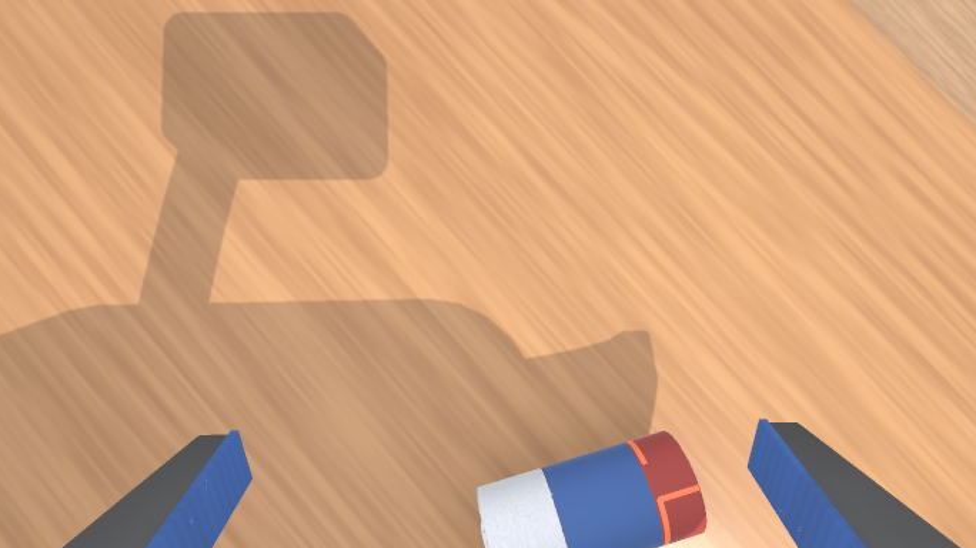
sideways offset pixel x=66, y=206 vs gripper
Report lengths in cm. 12.3 cm left.
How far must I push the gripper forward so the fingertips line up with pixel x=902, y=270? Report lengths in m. 0.061 m forward.
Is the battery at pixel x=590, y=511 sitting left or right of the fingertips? Right, as far as I can tell.
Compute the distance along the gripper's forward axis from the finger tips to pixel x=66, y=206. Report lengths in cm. Still 7.3 cm.
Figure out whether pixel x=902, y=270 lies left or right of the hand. I'd say right.
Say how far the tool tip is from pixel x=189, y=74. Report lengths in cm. Estimated at 14.6 cm.
